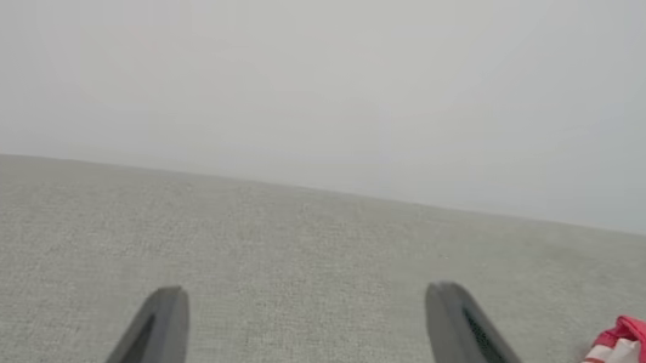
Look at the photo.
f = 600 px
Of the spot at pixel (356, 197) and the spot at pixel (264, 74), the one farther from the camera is the spot at pixel (264, 74).
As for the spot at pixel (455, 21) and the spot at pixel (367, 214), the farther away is the spot at pixel (455, 21).
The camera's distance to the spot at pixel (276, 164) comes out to 70.5 cm.
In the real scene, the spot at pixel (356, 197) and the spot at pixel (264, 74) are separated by 21.3 cm, point to point.
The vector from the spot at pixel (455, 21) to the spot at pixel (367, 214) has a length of 27.9 cm.
